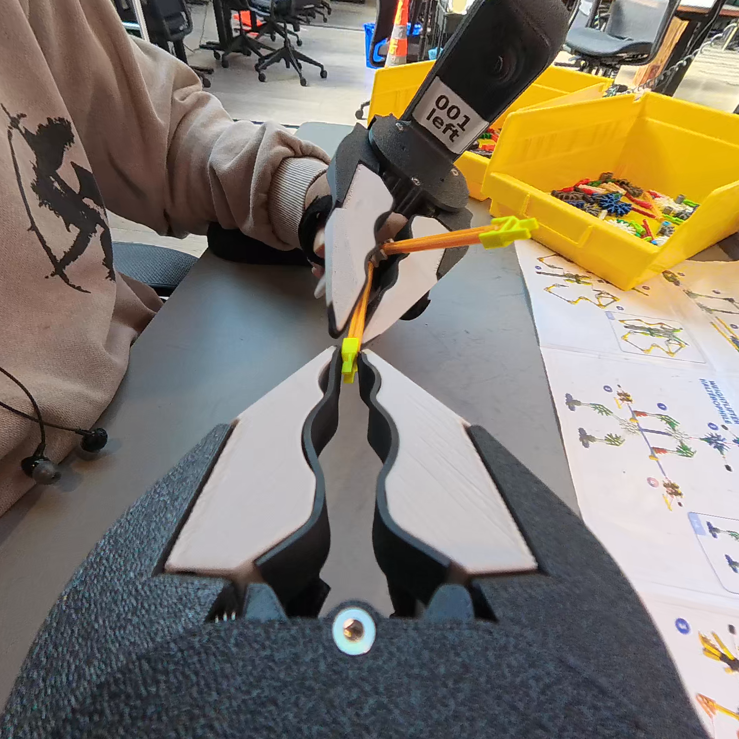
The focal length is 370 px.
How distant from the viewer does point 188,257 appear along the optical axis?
0.469 m

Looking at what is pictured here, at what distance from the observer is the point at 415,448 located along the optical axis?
0.291ft

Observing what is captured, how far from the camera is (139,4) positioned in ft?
7.201

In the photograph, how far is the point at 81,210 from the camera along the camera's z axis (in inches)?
10.11

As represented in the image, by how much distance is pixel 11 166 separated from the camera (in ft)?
0.681

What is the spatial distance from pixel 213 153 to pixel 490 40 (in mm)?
235

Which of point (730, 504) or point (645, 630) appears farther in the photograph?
point (730, 504)

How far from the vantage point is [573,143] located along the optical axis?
505mm

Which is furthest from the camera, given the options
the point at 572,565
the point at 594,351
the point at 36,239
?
the point at 594,351

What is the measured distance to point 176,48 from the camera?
125.29 inches

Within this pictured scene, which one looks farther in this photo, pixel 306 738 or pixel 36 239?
pixel 36 239

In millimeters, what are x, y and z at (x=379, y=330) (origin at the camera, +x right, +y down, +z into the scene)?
(4, -17, 178)

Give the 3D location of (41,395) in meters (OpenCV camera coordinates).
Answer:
(-0.182, 0.016, 0.197)

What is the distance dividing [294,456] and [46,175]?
0.274 metres

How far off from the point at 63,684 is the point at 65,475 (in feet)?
0.698

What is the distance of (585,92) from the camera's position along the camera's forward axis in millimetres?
529

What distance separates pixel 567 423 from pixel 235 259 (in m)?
0.326

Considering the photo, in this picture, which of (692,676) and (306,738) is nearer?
(306,738)

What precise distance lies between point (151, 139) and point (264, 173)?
0.105 meters

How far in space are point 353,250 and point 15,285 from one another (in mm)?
191

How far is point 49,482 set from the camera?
0.634 ft

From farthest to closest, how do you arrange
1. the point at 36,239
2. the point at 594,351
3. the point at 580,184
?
the point at 580,184
the point at 594,351
the point at 36,239

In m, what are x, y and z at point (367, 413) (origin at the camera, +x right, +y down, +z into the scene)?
(-0.002, 0.032, 0.258)
